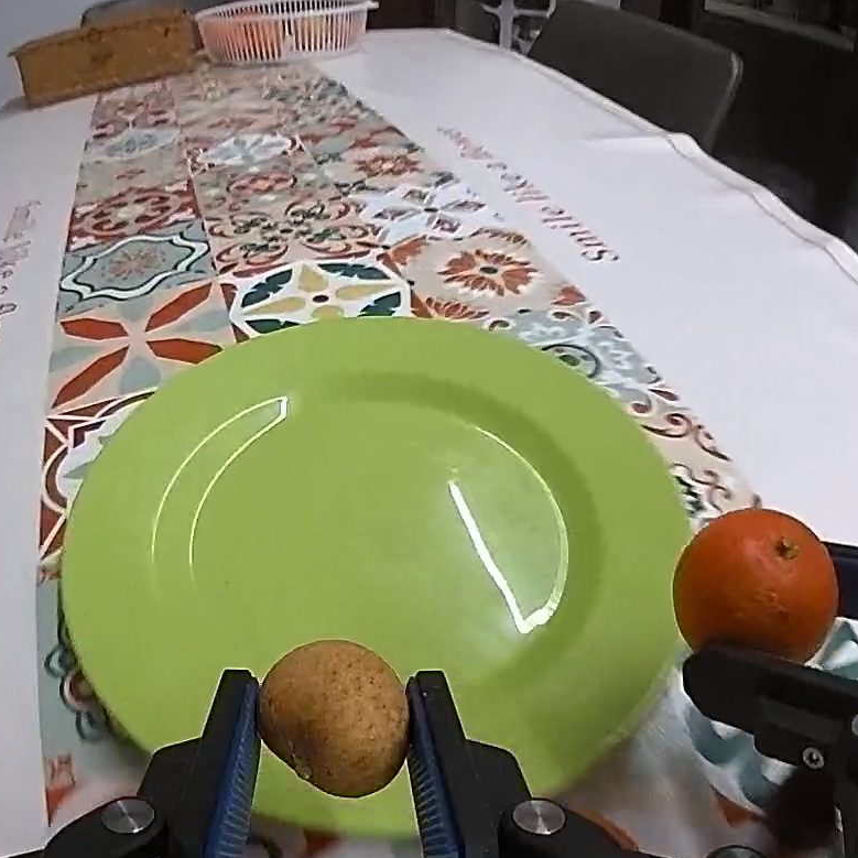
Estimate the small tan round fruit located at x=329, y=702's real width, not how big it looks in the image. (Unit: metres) Probably around 0.027 metres.
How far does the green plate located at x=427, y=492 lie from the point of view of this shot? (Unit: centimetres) Around 24.8 centimetres.
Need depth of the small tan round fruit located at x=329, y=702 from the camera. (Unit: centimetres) Approximately 10.6 centimetres.
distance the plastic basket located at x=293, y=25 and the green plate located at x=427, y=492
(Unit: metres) Just about 0.840 metres.
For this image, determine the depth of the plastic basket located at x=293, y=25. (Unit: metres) Depth: 0.751 metres.
